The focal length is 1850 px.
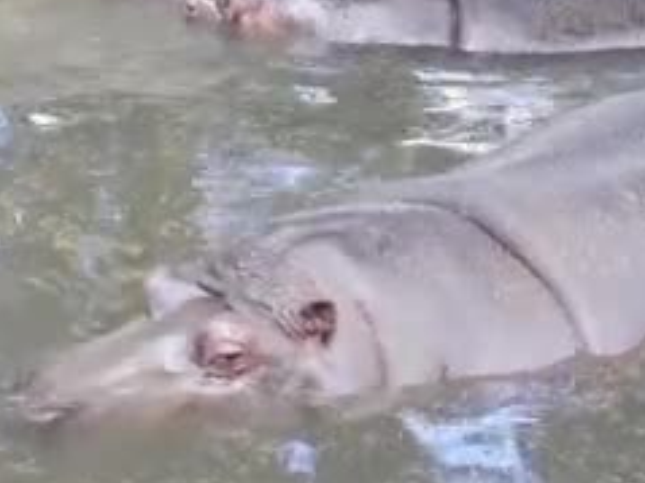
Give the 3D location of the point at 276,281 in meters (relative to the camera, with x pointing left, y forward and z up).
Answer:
(0.11, 4.37, -0.10)

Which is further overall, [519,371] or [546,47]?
[546,47]

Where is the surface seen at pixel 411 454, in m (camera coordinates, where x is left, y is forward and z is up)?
(-0.20, 4.09, -0.47)

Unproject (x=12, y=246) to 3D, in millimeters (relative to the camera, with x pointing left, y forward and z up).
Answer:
(851, 5022, -14)

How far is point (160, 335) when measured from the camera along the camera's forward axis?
4345 millimetres

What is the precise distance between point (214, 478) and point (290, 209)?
1533 millimetres

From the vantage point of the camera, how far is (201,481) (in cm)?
395

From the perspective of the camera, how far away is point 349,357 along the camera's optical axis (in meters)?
4.30

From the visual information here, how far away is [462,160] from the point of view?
5.85 meters

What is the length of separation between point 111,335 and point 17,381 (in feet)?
0.86

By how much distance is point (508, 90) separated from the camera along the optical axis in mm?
6633

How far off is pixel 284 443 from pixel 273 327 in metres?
0.31

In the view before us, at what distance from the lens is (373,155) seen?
5.84 metres

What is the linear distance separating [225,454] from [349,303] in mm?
510

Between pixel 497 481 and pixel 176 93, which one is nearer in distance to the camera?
pixel 497 481

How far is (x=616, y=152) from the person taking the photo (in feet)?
16.2

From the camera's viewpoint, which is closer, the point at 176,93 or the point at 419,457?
the point at 419,457

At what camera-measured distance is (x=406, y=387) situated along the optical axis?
4315mm

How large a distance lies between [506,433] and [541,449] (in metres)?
0.09

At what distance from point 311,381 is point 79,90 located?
7.80ft

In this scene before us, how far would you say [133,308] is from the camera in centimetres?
472
